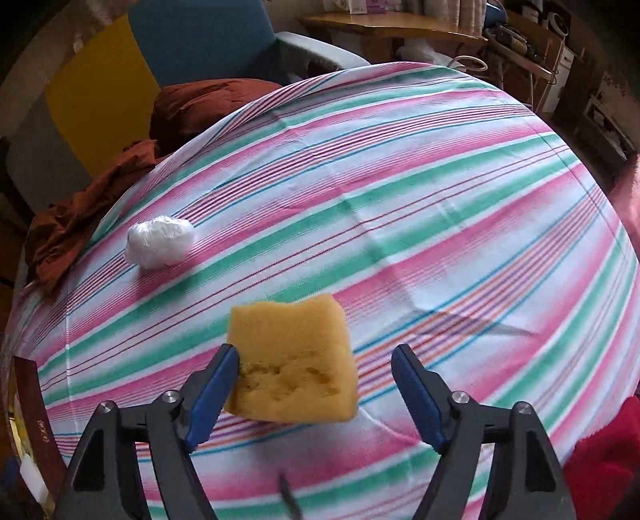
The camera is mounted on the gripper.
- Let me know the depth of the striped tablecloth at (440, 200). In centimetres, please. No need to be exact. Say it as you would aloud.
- seventeen centimetres
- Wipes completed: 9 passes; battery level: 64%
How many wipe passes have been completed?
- 9 passes have been completed.
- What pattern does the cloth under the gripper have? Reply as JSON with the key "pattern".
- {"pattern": "striped"}
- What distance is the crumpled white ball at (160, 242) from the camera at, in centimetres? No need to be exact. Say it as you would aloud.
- sixteen centimetres
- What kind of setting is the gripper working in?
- It is working in a cluttered indoor room with furniture around it.
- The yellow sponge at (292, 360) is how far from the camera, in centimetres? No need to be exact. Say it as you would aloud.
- eleven centimetres
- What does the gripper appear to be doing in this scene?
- It seems to be reaching for the yellow item between its jaws.
